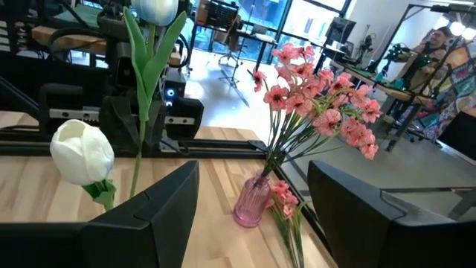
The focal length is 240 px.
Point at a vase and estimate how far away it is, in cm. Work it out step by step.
Position in the image: (250, 207)
Edge pixels: (240, 194), (265, 205)
Span in the image = sqrt((265 - 240)^2 + (205 - 194)^2) = 27 px
Real span ≈ 5.8 cm
Depth = focal length * real span / span in the image = 240 * 5.8 / 27 = 51.6 cm
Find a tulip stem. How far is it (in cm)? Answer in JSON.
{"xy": [143, 122], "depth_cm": 24.1}
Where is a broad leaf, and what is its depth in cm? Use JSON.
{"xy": [156, 65], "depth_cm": 22.2}
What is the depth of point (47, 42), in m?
1.299
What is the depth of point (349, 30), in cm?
371.1
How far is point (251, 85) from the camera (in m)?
4.444
